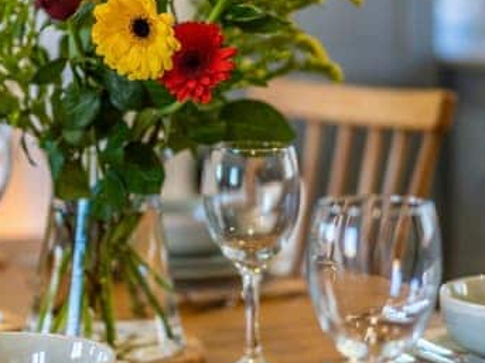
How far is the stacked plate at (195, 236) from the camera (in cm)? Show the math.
Edge pixels: (197, 197), (197, 281)
Actual span ≈ 10.2 cm
Span in pixels = 281 - 197 = 84 px
Focal length ≈ 1440 px
Distance = focal length * actual span / span in pixels = 1440 * 10.2 / 84 = 174.9 cm
